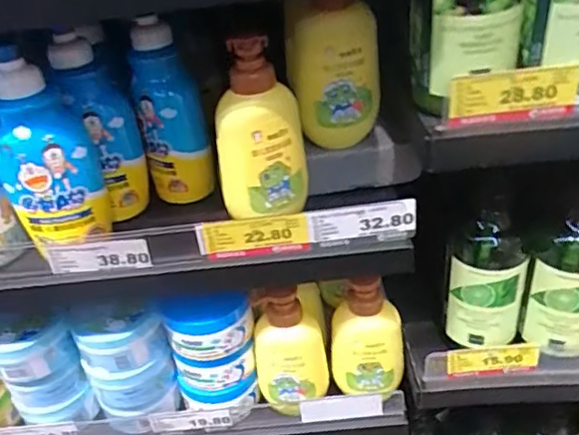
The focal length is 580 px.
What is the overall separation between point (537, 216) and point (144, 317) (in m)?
0.396

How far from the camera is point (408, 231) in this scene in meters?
0.516

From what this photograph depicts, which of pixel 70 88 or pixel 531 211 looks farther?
pixel 531 211

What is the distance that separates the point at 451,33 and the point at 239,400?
438mm

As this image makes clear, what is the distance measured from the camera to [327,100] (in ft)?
1.670

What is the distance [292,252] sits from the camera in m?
0.515

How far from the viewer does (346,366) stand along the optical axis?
629 mm

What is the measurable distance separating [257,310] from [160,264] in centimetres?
13.2

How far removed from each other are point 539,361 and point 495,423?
0.486ft

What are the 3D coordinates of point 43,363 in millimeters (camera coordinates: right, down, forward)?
(-252, 150, 586)

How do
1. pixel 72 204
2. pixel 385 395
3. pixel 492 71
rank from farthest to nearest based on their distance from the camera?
pixel 385 395, pixel 72 204, pixel 492 71

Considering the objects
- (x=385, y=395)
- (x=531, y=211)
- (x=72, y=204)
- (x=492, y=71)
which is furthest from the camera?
(x=385, y=395)

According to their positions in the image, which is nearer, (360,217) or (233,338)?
(360,217)

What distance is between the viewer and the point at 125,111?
50.8 cm

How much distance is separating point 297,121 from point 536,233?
25.4cm

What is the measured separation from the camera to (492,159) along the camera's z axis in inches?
17.90

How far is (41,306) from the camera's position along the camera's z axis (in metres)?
0.527

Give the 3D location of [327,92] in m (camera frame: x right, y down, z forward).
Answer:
(0.033, -0.108, 0.505)

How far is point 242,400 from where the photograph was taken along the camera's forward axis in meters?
0.649

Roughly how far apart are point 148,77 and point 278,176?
15.1 centimetres

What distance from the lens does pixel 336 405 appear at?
2.111 ft

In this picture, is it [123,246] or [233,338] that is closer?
[123,246]

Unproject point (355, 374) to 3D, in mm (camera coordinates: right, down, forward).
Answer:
(71, 170, 635)
